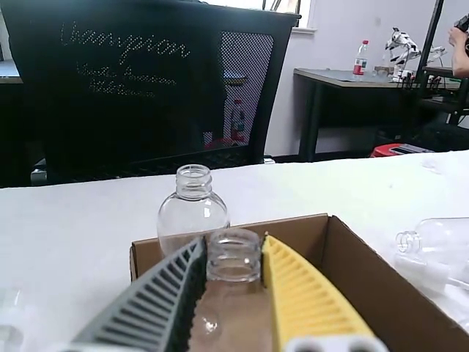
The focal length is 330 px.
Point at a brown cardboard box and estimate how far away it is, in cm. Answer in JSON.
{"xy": [403, 318], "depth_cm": 19.5}
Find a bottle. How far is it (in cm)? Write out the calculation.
Position in the image: (194, 209)
Edge pixels: (157, 218), (214, 192)
Span in pixels = √((214 − 157)² + (218 − 192)²) = 63 px
Physical span ≈ 3.5 cm
Distance from the camera = focal length × physical span ÷ span in pixels = 330 × 3.5 ÷ 63 = 18.3 cm
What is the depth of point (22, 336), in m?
0.205
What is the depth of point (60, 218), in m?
0.320
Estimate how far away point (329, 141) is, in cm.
271.7
